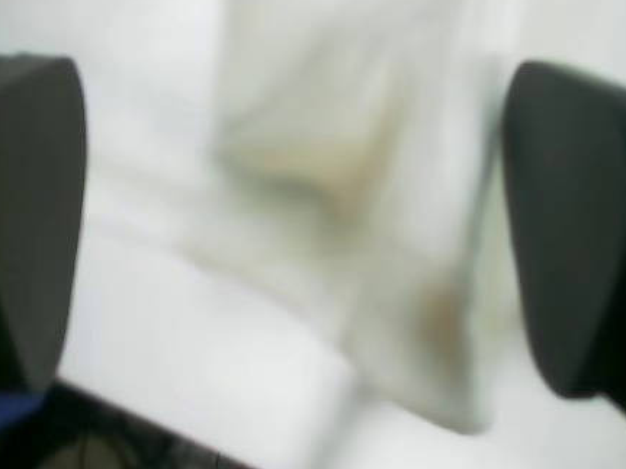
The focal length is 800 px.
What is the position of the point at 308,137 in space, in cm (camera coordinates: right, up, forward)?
(-0.1, 2.2, 17.5)

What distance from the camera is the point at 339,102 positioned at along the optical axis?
0.17 meters

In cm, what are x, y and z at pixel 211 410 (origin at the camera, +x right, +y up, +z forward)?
(-2.5, -4.1, 19.5)

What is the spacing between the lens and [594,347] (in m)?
0.08

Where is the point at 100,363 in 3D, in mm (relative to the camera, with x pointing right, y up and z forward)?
(-53, -32, 202)

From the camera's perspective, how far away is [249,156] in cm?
17.9

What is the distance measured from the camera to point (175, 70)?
0.18 metres

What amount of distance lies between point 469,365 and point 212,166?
7.1 cm

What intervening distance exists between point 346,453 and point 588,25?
106 millimetres

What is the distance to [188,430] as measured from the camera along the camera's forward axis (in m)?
0.20

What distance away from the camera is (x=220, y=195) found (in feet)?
0.60

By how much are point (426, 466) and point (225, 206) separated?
2.84 inches

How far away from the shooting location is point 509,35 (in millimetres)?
162

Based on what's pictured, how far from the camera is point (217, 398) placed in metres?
0.19

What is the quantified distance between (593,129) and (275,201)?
10.2 centimetres

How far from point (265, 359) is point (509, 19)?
93 mm

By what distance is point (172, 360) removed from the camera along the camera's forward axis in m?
0.20
